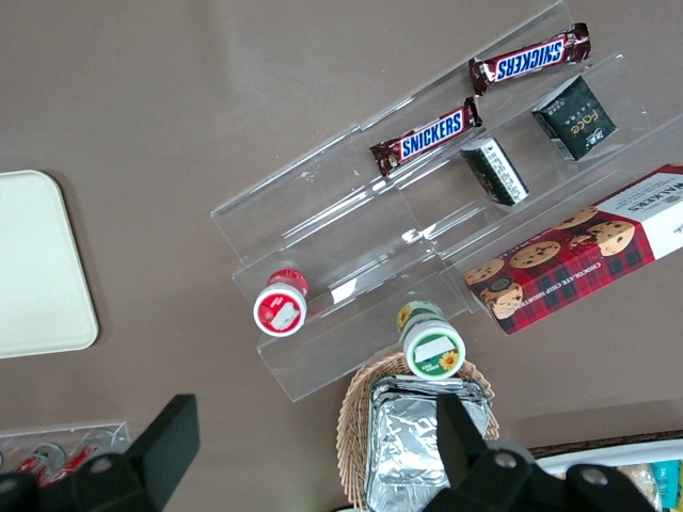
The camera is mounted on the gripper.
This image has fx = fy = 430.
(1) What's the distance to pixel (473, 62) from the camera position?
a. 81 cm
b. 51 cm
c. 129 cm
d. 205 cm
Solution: b.
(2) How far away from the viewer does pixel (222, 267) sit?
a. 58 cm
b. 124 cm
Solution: a.
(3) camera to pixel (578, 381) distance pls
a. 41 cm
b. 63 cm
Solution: b.
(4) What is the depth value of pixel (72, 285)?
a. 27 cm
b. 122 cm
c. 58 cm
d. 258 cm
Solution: c.
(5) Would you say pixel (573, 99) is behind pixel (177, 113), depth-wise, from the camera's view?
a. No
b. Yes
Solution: a.
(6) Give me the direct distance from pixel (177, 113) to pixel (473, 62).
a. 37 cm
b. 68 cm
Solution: a.
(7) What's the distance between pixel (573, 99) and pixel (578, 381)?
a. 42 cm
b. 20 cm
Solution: a.
